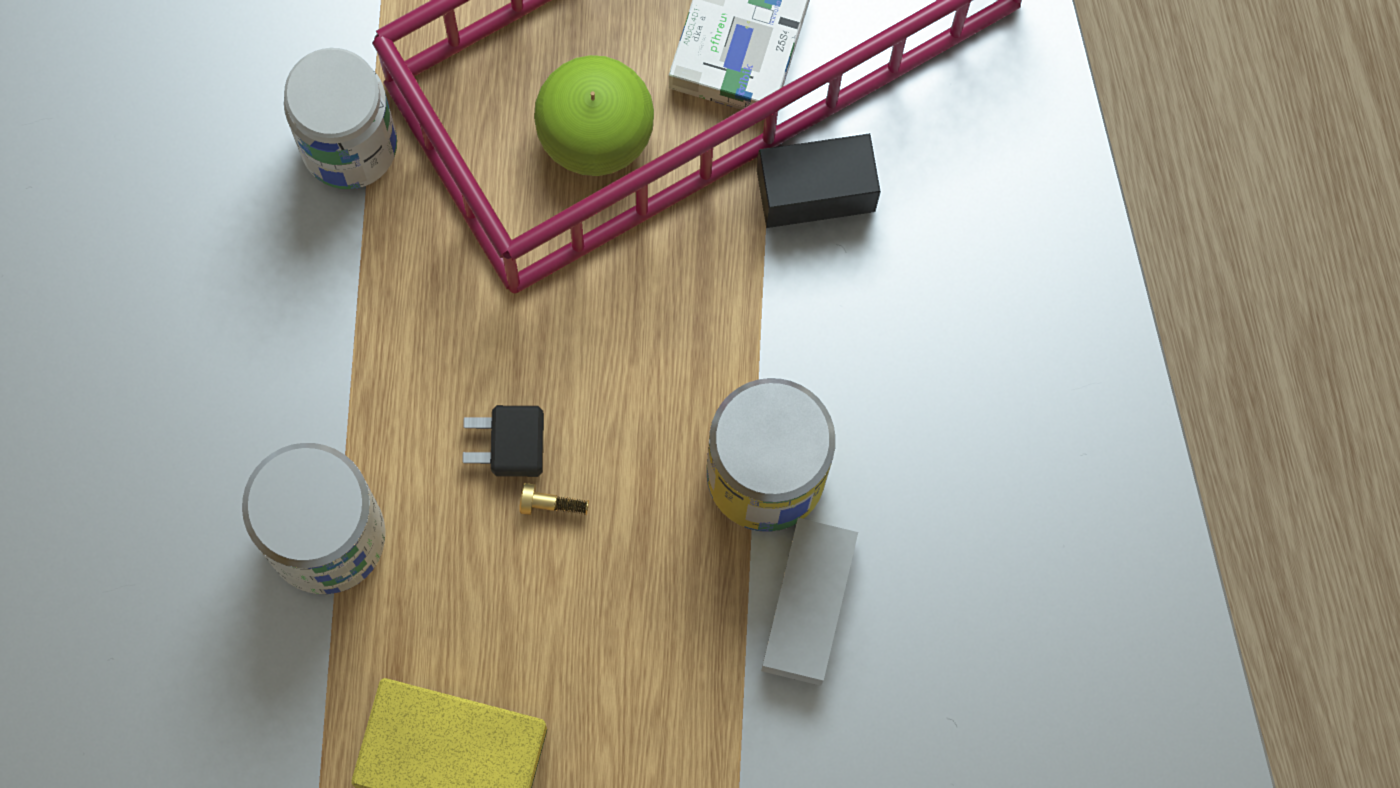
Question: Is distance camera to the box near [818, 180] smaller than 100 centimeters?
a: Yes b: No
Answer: b: No

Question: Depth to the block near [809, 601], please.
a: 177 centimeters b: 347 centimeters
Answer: a: 177 centimeters

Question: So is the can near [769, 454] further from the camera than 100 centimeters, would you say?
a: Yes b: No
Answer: a: Yes

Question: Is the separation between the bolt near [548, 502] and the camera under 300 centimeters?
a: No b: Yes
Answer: b: Yes

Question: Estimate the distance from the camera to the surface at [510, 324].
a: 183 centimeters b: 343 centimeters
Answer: a: 183 centimeters

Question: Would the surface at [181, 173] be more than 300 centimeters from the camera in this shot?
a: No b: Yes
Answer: a: No

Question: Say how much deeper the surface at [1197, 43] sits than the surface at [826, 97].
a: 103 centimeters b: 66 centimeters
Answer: a: 103 centimeters

